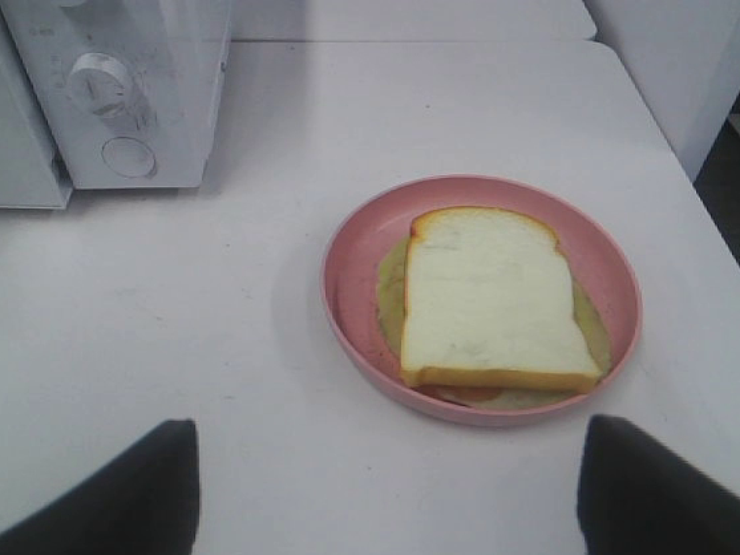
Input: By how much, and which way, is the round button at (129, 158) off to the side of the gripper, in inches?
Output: That's 7 in to the left.
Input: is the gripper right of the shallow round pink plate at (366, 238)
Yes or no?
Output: Yes
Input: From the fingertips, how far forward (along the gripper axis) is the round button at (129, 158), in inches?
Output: Estimated 15 in.
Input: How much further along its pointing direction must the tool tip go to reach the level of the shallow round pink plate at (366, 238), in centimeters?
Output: Around 36 cm to go.
